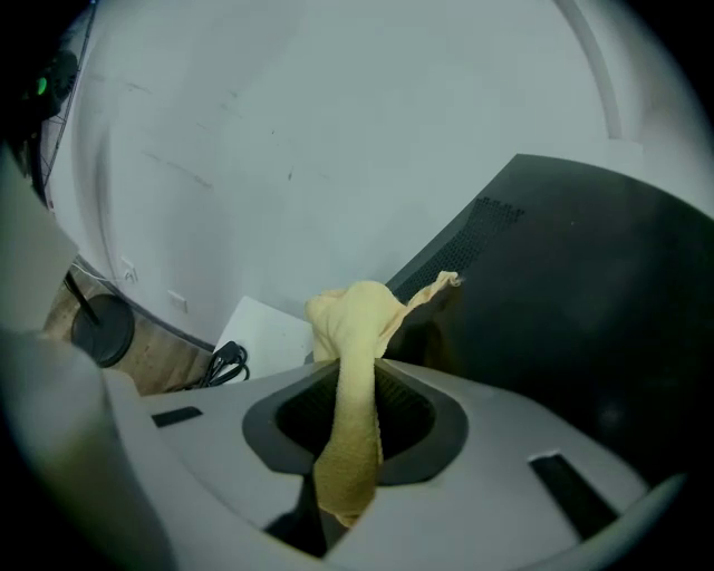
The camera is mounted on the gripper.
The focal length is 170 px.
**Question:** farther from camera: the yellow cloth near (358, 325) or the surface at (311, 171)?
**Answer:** The surface at (311, 171)

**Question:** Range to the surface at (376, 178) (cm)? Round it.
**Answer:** Approximately 33 cm

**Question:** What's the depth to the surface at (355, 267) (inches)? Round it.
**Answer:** Approximately 18 in

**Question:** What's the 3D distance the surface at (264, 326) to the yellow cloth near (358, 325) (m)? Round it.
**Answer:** Approximately 0.32 m

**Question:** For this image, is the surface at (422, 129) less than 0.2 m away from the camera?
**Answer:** No

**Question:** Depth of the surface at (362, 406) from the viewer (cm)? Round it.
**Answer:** Approximately 9 cm

